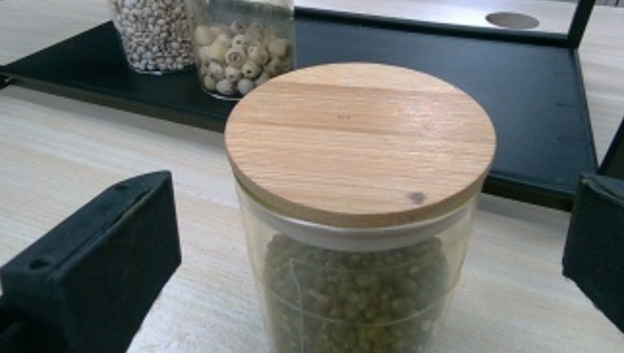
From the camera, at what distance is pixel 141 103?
342 mm

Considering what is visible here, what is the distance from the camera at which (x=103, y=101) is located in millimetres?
362

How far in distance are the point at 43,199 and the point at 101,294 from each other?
235 mm

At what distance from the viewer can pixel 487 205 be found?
0.864 feet

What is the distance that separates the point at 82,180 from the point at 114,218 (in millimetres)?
234

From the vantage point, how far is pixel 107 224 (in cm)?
7.3

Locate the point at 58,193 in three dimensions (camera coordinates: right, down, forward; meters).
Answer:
(-0.158, 0.011, 0.270)

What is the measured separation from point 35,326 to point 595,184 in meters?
0.102

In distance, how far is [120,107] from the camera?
0.356 metres

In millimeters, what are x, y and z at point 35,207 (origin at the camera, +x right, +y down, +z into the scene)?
(-167, 18, 261)

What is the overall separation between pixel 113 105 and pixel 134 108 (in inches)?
0.99

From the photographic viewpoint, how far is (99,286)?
0.070 metres

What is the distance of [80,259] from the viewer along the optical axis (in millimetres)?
65

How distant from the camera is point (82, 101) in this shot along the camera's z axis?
14.43 inches

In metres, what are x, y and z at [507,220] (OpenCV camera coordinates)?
(0.119, 0.027, 0.252)

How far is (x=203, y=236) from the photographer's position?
0.246 meters

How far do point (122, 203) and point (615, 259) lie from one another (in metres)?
0.094
